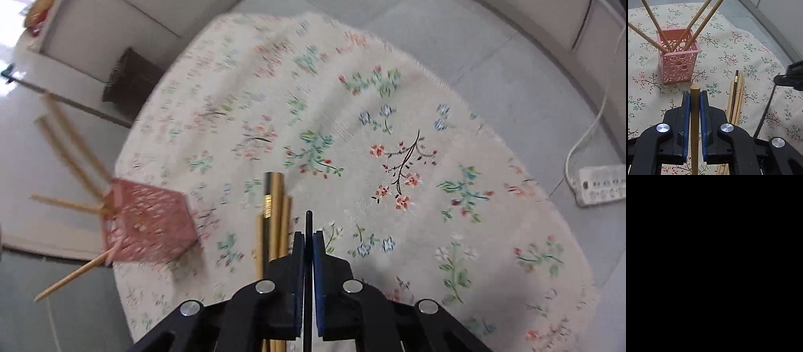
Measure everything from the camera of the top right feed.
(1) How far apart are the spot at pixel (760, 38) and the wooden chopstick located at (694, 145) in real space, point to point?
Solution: Somewhere around 100.7 centimetres.
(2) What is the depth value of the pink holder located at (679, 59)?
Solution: I'd say 30.4 centimetres.
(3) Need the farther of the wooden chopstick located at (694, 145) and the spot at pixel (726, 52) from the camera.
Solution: The spot at pixel (726, 52), it's more distant.
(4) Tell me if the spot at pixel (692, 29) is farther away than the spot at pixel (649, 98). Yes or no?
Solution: yes
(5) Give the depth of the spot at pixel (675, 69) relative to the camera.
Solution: I'd estimate 32.8 centimetres.
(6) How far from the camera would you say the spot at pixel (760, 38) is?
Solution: 103.0 centimetres from the camera.
